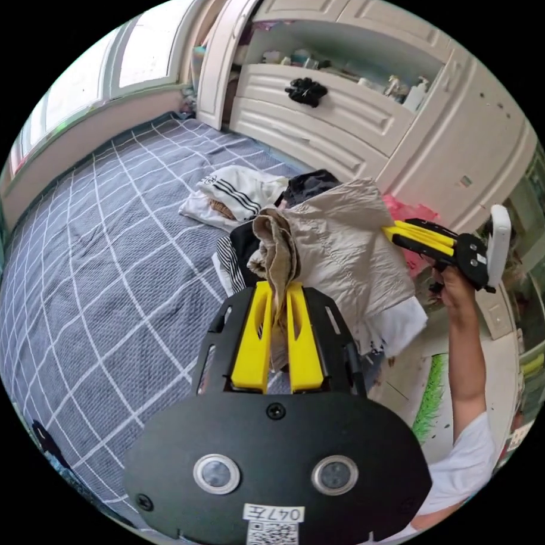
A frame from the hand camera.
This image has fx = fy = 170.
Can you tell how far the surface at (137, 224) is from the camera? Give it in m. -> 0.430 m.
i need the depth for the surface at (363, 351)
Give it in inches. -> 14.2 in.
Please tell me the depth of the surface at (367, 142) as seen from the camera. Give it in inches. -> 19.7 in.
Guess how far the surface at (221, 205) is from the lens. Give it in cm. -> 47.0 cm.
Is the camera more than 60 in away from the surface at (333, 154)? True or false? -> False.
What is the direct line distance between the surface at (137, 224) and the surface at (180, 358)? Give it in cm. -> 43.4 cm.
